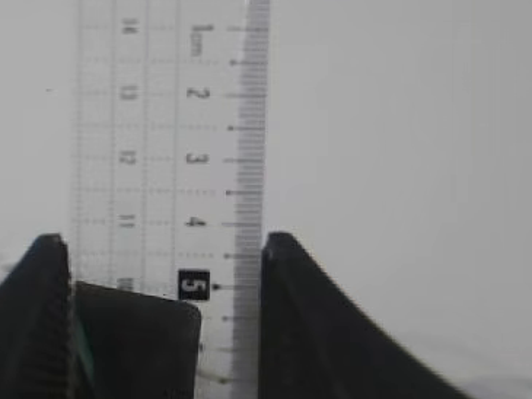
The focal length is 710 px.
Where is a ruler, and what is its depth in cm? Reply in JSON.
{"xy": [174, 0], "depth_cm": 11.5}
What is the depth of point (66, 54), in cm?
58.4
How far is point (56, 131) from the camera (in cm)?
51.4
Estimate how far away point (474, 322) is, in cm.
41.0
